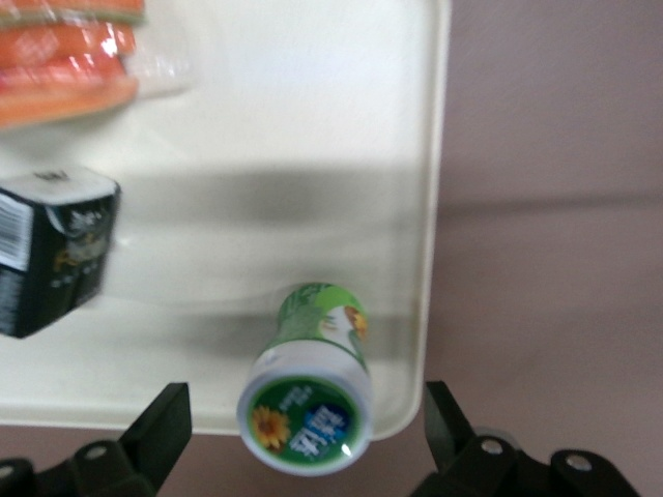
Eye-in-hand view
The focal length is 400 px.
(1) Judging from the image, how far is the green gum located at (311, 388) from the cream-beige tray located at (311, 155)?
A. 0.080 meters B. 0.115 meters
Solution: B
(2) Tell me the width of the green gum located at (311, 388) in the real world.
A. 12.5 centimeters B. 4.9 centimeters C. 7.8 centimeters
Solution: B
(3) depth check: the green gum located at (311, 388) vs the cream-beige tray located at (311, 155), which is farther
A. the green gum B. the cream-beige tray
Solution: B
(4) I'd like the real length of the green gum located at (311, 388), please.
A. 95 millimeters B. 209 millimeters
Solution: A
